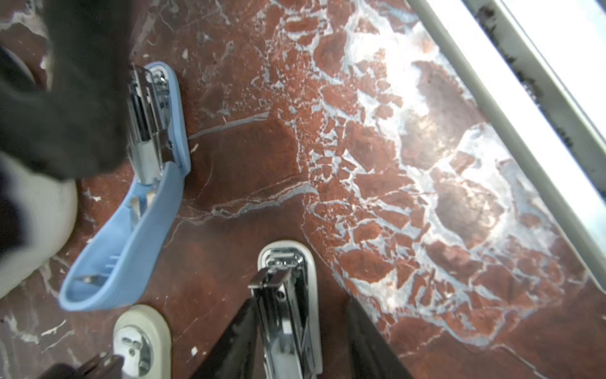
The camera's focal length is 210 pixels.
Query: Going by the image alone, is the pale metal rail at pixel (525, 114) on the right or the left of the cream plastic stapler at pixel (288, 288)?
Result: Right.
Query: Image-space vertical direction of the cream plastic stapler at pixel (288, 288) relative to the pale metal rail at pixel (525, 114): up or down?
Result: Down.
